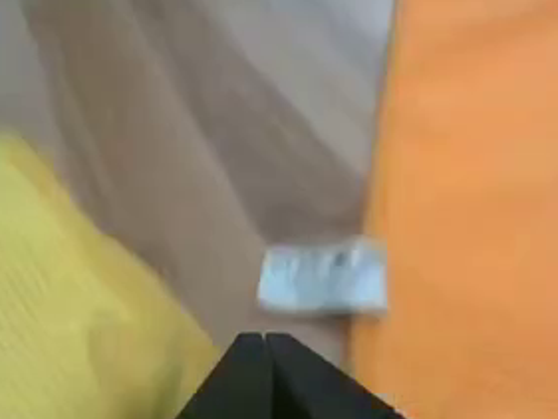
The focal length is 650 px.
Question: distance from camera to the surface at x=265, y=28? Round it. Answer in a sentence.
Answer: Along the camera's viewing axis, the surface at x=265, y=28 is 27 cm out.

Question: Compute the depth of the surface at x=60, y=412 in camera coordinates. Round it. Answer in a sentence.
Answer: In camera coordinates, the surface at x=60, y=412 has a depth of 11 cm.

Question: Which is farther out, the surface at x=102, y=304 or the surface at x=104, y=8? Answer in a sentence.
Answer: Seen from the camera, of the surface at x=102, y=304 and the surface at x=104, y=8 the further one is the surface at x=104, y=8.

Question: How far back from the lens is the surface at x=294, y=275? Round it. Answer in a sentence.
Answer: The z-distance from the camera to the surface at x=294, y=275 is 16 cm.

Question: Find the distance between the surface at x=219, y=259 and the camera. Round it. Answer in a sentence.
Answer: From the viewpoint of this photo, the surface at x=219, y=259 is 17 cm away.

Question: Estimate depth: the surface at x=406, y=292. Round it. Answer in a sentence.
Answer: The distance from the camera to the surface at x=406, y=292 comes out to 16 cm.

